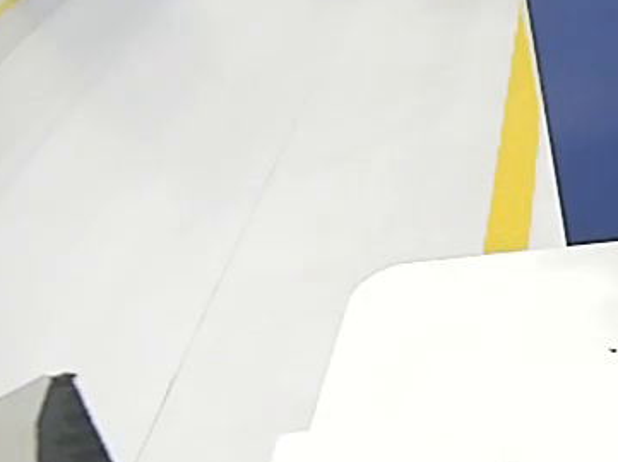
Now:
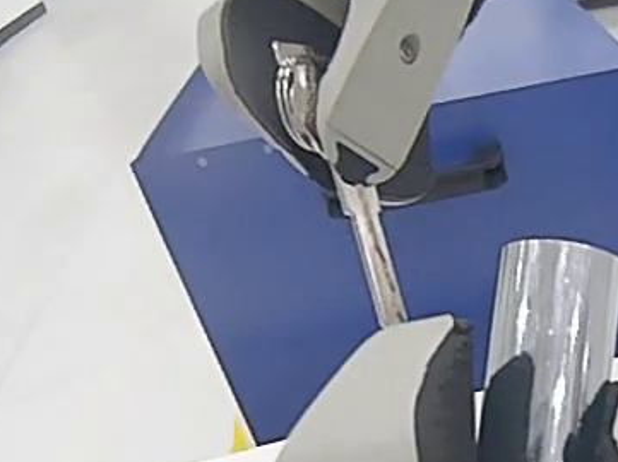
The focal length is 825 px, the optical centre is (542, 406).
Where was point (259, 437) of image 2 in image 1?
[574, 236]
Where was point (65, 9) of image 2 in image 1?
out of view
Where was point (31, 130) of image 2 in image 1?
out of view
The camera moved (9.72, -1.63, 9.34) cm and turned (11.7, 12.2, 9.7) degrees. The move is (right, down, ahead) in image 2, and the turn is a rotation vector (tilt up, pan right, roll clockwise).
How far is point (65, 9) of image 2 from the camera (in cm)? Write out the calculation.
Same point in image 1: out of view, so can't triangulate
Depth by eye ≈ 569.2 cm
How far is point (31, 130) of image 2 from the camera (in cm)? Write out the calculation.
Same point in image 1: out of view, so can't triangulate
Depth by eye ≈ 372.9 cm
